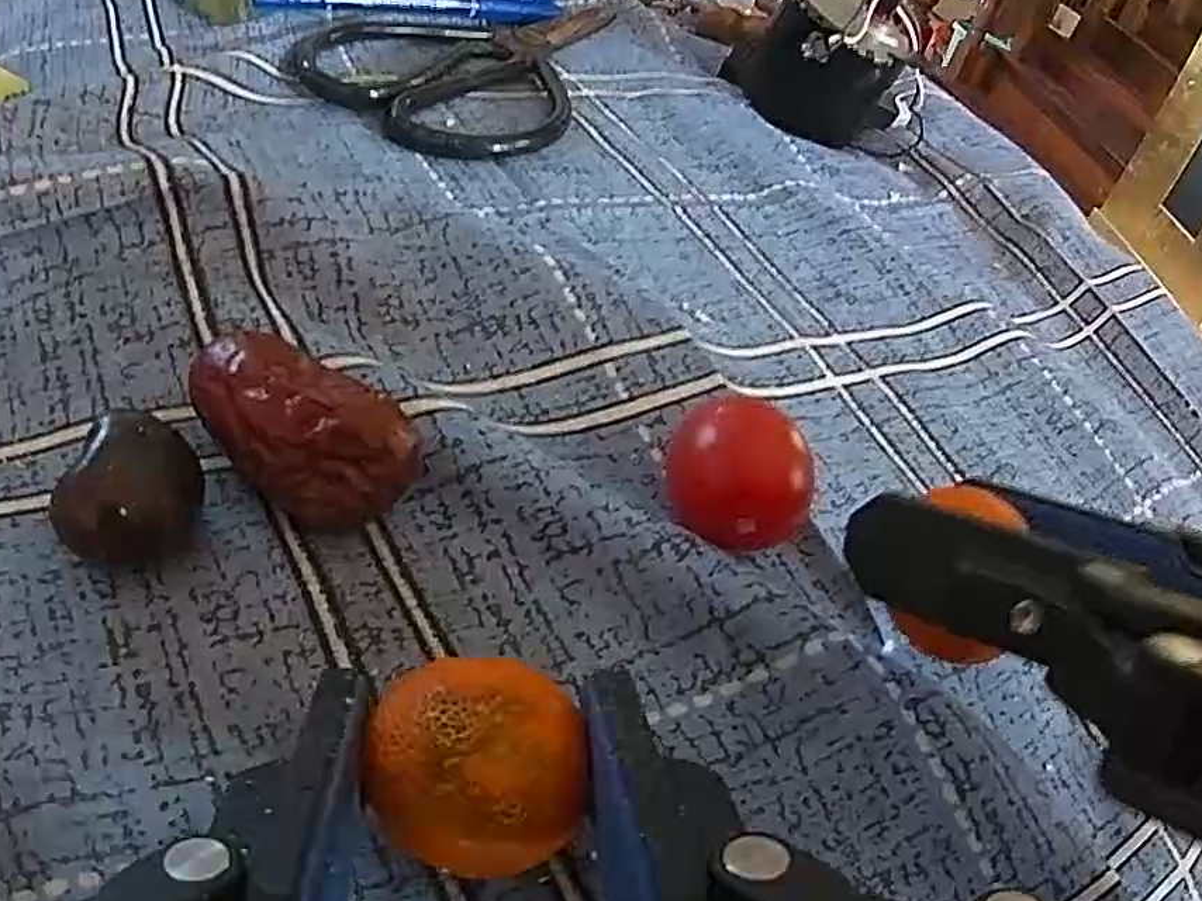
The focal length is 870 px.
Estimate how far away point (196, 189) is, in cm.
17.7
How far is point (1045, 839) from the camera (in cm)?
12.2
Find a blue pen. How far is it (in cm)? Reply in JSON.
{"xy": [406, 3], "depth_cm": 29.9}
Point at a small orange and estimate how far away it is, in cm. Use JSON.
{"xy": [476, 767], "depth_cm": 10.1}
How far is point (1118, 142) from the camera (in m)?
1.962
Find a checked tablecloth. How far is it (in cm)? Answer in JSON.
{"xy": [764, 268], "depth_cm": 24.2}
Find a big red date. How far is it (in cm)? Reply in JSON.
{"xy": [303, 425], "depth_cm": 13.8}
